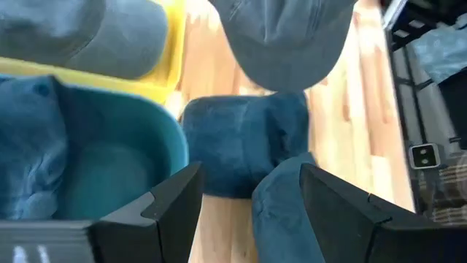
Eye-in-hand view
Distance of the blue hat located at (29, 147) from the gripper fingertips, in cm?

14.8

